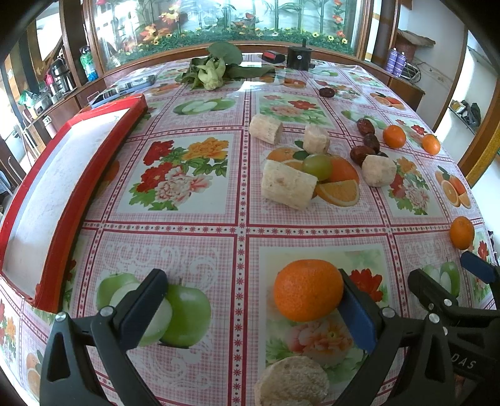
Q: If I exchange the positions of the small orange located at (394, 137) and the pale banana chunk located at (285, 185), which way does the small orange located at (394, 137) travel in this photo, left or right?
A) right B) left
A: B
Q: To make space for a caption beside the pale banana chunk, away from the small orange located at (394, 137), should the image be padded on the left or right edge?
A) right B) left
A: B
